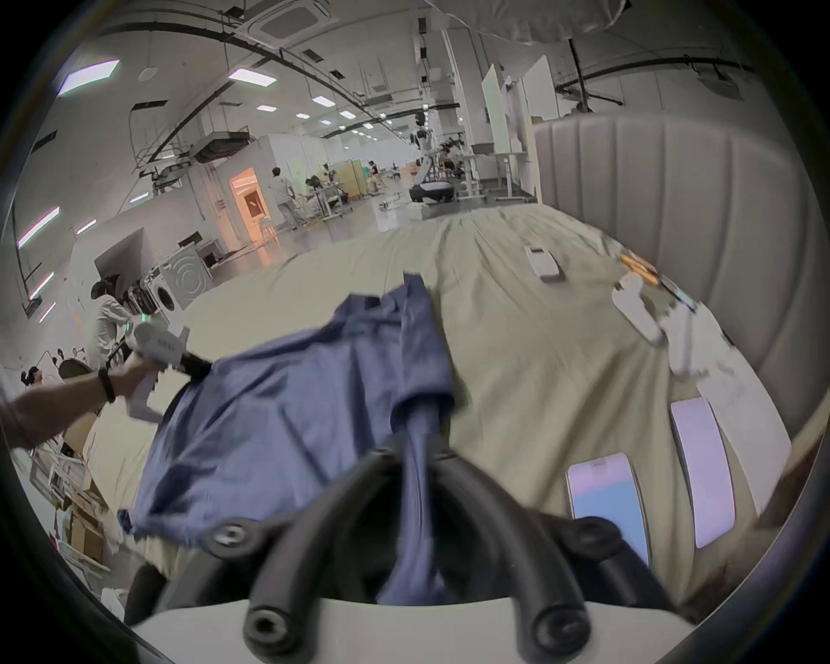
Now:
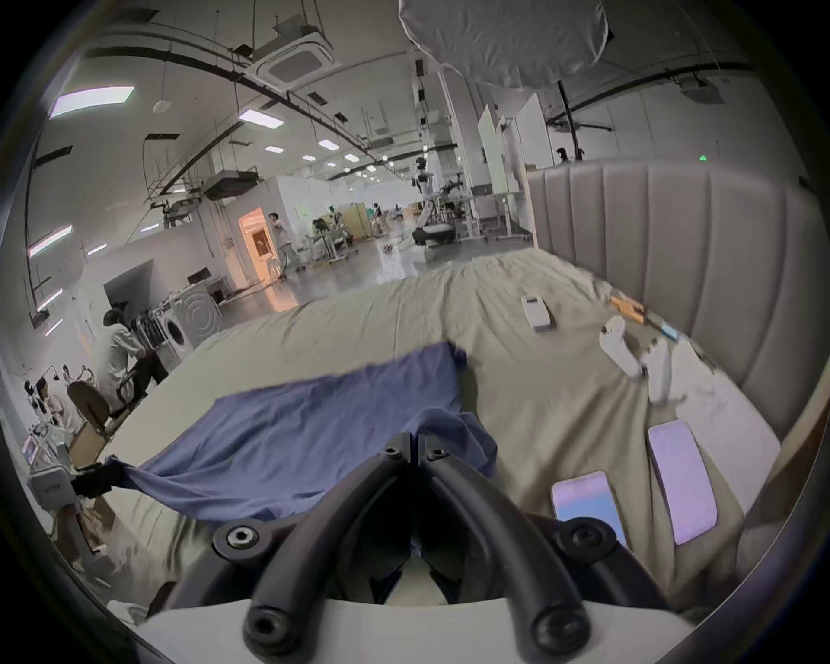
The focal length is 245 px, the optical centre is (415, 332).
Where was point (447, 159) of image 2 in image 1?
[448, 118]
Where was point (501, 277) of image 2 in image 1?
[502, 227]
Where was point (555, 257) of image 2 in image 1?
[561, 213]
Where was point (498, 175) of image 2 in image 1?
[500, 135]
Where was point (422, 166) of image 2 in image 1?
[422, 122]
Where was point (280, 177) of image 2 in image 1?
[272, 136]
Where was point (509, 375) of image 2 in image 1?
[514, 327]
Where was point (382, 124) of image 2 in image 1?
[381, 81]
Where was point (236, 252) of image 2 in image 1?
[228, 214]
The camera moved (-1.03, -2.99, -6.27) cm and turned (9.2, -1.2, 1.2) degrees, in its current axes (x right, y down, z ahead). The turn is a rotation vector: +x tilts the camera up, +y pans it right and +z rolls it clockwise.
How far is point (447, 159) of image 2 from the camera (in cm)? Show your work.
Same point in image 1: (448, 118)
Lens distortion: too large to triangulate
Depth ≈ 627.0 cm
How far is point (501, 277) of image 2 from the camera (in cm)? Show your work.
Same point in image 1: (502, 227)
Lens distortion: too large to triangulate
Depth ≈ 76.9 cm
